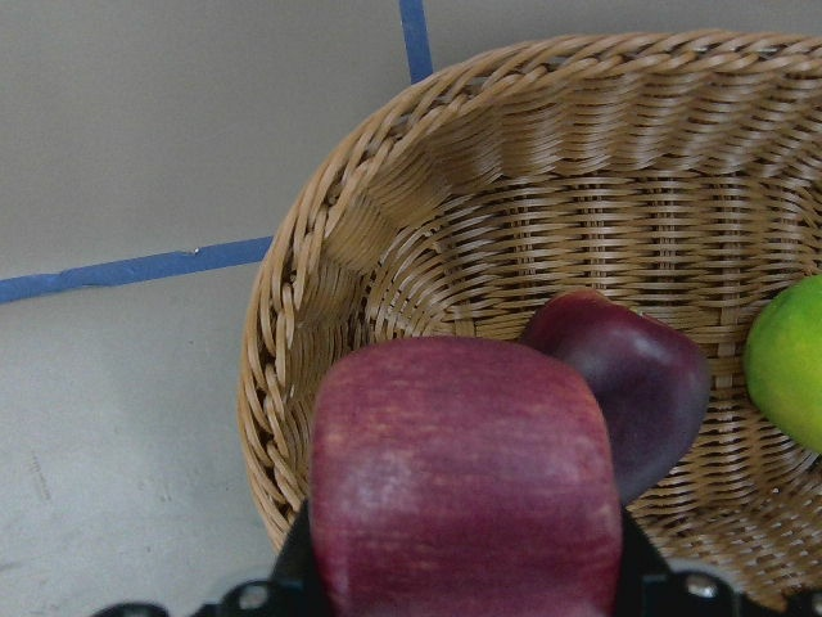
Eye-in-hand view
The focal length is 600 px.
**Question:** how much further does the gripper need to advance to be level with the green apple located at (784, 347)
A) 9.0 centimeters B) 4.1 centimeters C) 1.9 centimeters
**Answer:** A

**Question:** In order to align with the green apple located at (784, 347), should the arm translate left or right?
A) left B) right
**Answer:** B

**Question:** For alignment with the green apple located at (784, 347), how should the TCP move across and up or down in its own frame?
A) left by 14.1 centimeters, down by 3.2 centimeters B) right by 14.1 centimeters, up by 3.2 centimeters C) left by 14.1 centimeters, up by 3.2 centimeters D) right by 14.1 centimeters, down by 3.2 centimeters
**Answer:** B

